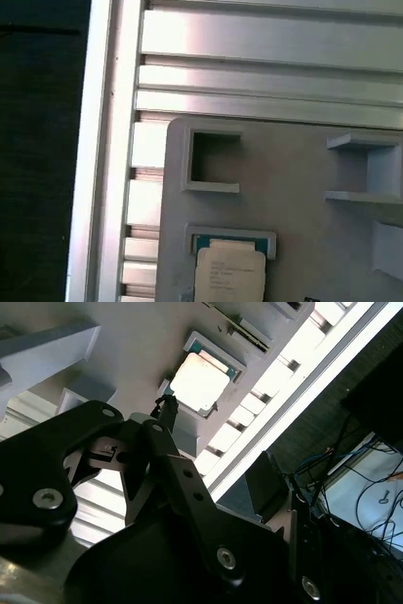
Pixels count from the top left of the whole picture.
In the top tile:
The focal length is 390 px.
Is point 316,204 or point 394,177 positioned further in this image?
point 316,204

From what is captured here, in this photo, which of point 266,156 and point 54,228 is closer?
point 266,156

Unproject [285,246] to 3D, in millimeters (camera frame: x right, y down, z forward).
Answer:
(55, 63, 255)

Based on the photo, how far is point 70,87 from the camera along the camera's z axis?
3.702 ft

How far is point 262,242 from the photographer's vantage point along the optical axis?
0.243 meters

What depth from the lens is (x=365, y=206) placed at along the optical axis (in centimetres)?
25.6

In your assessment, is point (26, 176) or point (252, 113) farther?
point (26, 176)

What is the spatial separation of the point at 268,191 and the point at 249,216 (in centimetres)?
2.1

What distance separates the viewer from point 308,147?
26.0 cm

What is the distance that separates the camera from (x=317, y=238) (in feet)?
0.836

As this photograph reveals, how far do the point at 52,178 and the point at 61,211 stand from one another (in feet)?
0.327

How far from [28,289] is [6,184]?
309 mm

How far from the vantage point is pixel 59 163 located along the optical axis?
111.1cm

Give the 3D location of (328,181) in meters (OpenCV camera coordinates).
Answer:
(0.084, 0.020, 0.258)

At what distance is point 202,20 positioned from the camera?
10.75 inches

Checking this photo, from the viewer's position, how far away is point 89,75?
0.270 m

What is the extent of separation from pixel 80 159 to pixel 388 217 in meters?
0.211
